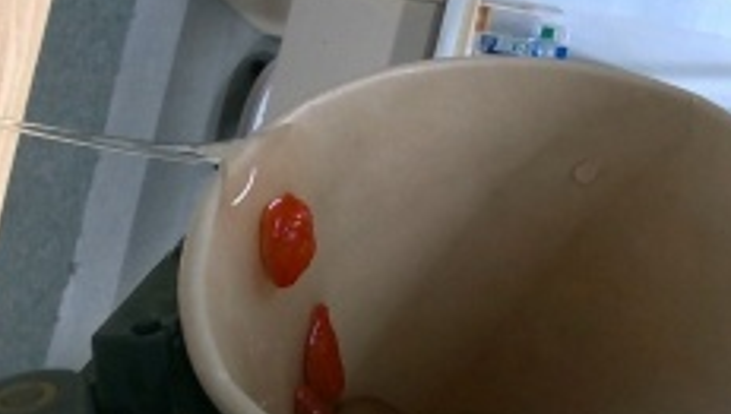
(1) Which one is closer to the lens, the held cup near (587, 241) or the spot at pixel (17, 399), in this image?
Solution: Looks like the spot at pixel (17, 399).
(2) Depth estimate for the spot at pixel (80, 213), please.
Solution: Roughly 155.0 centimetres from the viewpoint.
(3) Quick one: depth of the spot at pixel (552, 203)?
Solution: I'd estimate 11.9 centimetres.
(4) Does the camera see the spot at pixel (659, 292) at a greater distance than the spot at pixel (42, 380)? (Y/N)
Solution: Y
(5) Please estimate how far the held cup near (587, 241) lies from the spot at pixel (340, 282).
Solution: Straight line: 4.4 centimetres.
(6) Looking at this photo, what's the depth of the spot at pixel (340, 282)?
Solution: I'd estimate 11.7 centimetres.
